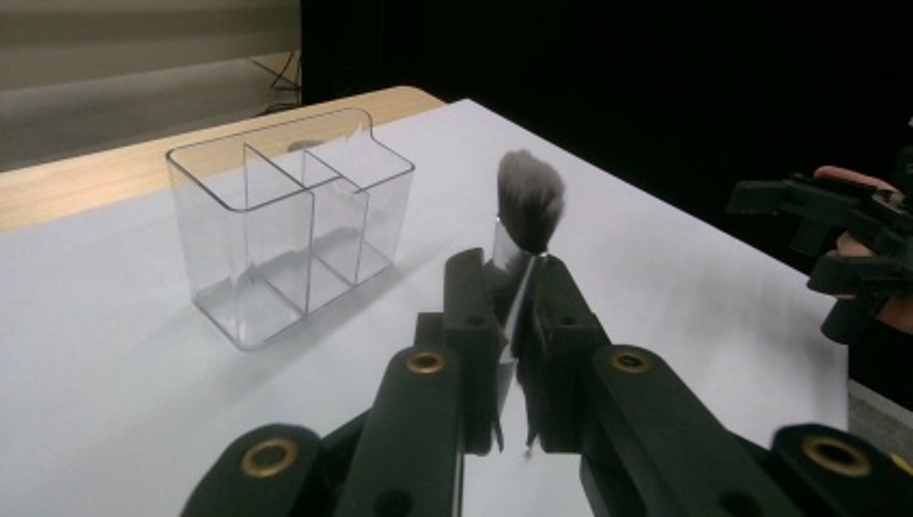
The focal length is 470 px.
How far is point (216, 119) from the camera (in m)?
1.65
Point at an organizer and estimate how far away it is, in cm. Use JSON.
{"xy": [328, 220], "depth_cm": 25.6}
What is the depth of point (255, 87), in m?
1.85
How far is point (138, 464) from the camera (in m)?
0.21
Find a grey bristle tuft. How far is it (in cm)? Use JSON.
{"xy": [530, 222], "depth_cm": 8.1}
